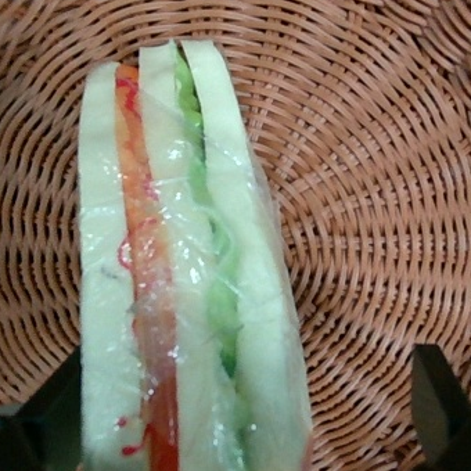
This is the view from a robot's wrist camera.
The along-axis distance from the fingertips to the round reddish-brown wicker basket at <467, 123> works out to fifty-nine millimetres.
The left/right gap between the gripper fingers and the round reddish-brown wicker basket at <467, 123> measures seventy-seven millimetres right.
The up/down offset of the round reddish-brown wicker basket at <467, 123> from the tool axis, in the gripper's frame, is sixty-eight millimetres up.
